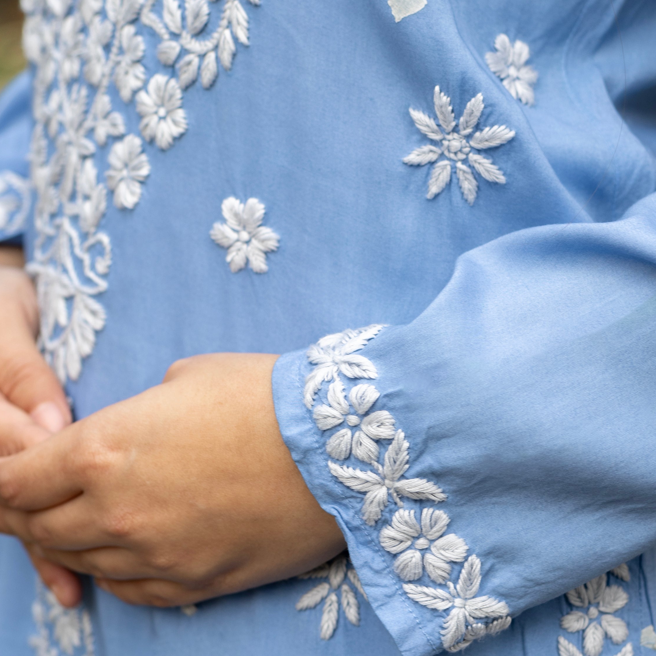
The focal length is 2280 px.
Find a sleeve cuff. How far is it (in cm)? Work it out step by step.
Location: (381, 496)
Edge pixels: (306, 350), (459, 650)
Apparent size = √((459 - 306)² + (650 - 350)²) = 337 px
Actual size ≈ 13.0 cm
Distance = focal length × actual size / apparent size = 2280 × 13.0 / 337 = 88.0 cm
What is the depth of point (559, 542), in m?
0.876
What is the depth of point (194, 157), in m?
0.958
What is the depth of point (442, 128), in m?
0.911
